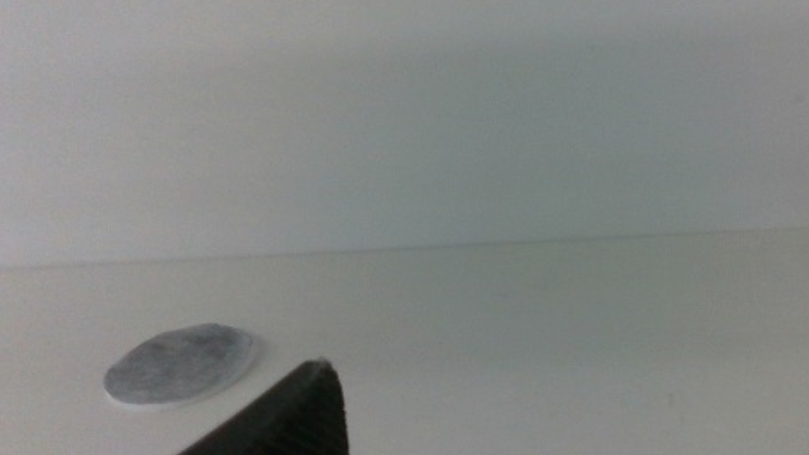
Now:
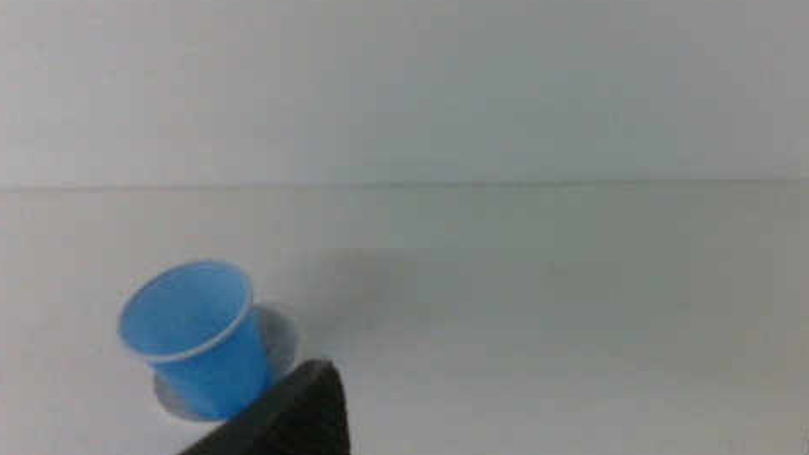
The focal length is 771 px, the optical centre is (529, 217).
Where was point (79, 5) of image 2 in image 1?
[95, 74]
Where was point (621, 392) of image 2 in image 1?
[561, 369]
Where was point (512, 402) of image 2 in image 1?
[455, 380]
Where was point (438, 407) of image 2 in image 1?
[383, 386]
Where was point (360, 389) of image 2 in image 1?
hidden
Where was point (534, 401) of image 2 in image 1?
[477, 378]
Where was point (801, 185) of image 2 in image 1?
[730, 235]
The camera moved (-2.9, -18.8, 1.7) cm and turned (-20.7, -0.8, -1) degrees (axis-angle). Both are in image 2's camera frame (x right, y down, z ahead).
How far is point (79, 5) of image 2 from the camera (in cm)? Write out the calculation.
Match in image 1: (95, 74)
Lens distortion: small
Corrected for the turn = (95, 74) rotated by (20.7, 0.8, 1) degrees = (51, -257)
Disparity in y = -257 − 5 = -262 px
Pixels from centre = -257 − 217 = -474 px
Depth = (focal length × move down − pixels from centre × move ahead) ÷ disparity = (771 × (-18.8) − (-474) × 1.7) ÷ (-262) = (-14494.8 − (-805.8)) ÷ (-262) = -13689 ÷ (-262) = 52.2 cm
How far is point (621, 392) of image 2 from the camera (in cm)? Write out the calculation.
Match in image 1: (561, 369)
Lens distortion: small
Corrected for the turn = (561, 369) rotated by (20.7, 0.8, 1) degrees = (572, 88)
Disparity in y = 88 − 392 = -304 px
Pixels from centre = 88 − 217 = -129 px
Depth = (focal length × move down − pixels from centre × move ahead) ÷ disparity = (771 × (-18.8) − (-129) × 1.7) ÷ (-304) = (-14494.8 − (-219.3)) ÷ (-304) = -14275.5 ÷ (-304) = 47.0 cm
